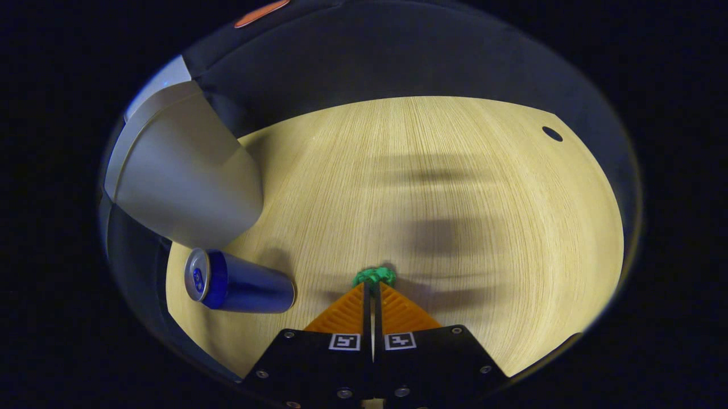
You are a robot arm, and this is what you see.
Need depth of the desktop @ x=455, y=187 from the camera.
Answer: 0.183m.
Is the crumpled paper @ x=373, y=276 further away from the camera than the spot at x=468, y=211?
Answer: No.
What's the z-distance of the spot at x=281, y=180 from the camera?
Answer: 0.250m.
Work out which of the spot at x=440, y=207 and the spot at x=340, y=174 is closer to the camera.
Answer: The spot at x=440, y=207.
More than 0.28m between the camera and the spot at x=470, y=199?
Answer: No.
